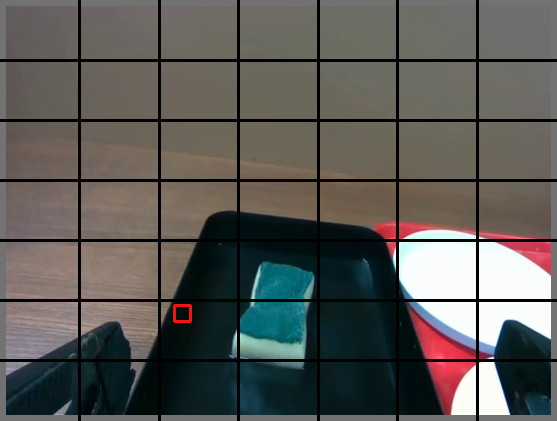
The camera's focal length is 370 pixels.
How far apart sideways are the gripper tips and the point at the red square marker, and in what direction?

Left 102 millimetres

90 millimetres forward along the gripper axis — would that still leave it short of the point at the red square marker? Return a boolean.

True

